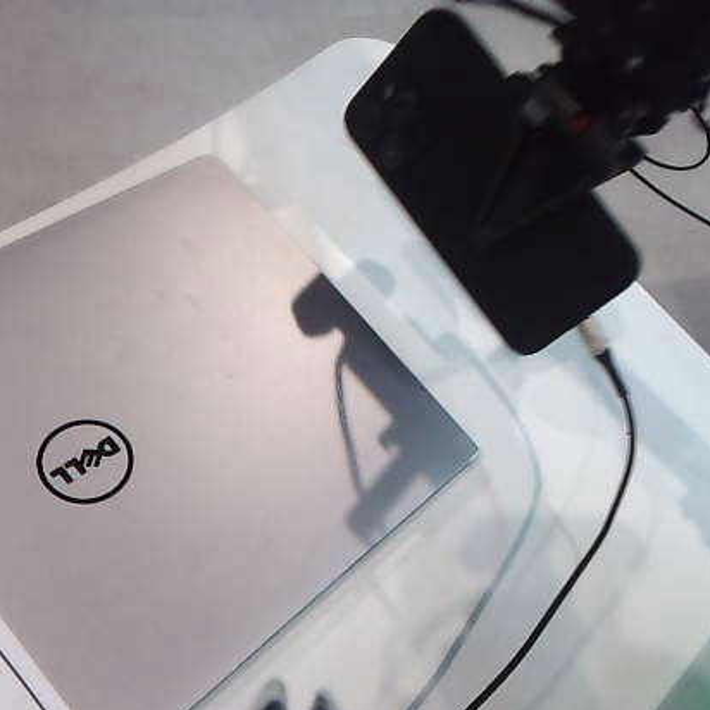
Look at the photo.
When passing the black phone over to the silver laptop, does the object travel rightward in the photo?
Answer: No
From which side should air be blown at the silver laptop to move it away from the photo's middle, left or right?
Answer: Right
